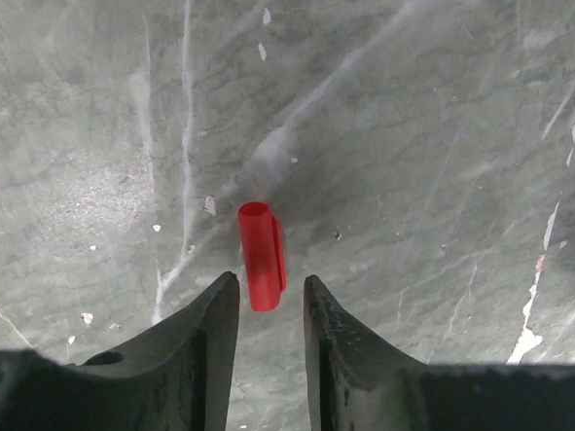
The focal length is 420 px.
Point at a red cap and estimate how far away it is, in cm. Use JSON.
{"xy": [263, 242], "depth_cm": 14.3}
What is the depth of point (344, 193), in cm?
15.0
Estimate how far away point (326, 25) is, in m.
0.119
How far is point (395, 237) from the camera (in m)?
0.165
